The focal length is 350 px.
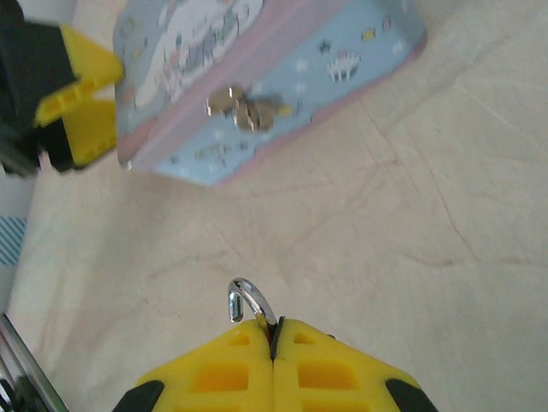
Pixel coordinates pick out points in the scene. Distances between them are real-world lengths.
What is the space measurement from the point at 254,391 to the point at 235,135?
166 millimetres

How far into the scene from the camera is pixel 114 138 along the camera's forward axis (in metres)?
0.28

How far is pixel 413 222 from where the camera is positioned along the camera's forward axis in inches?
6.52

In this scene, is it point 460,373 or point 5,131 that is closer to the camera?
point 460,373

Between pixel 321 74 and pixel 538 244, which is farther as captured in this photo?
pixel 321 74

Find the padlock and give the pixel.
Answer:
(246,300)

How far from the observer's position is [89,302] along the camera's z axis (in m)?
0.38

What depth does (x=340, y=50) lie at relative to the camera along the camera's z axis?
0.16 m

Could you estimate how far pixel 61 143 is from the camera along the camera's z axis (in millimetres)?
263

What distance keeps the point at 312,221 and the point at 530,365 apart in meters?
0.11

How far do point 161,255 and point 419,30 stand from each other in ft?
0.81

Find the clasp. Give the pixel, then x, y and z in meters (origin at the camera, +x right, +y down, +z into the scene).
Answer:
[241,106], at (-0.016, -0.050, 0.177)

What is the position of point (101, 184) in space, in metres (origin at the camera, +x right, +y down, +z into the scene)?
(-0.202, -0.025, 0.407)

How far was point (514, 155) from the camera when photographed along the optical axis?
0.471 ft

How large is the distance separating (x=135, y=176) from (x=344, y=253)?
0.25 meters

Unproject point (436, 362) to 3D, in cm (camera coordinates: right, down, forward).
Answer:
(6.9, 6.6, 14.9)

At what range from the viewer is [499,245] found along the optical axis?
14.2 cm

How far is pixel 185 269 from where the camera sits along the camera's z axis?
10.77 inches

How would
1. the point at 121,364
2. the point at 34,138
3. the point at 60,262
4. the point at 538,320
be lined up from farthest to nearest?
1. the point at 60,262
2. the point at 121,364
3. the point at 34,138
4. the point at 538,320
